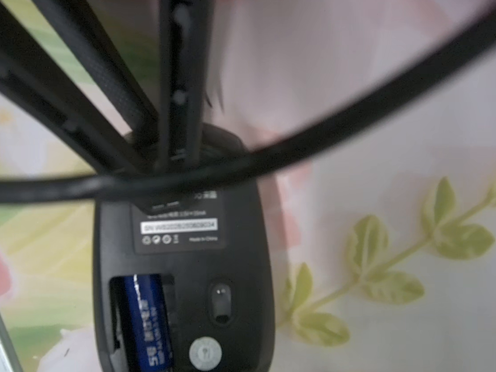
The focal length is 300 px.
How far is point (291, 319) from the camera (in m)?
0.128
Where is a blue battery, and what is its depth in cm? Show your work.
Pixel: (145, 292)
Opposite edges: (133, 337), (168, 331)
Size in the image = √((168 - 133)² + (337 - 331)²) = 36 px
Real size ≈ 1.1 cm
Distance = focal length · real size / size in the image = 300 · 1.1 / 36 = 9.2 cm
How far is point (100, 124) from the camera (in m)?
0.072
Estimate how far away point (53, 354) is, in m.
0.130
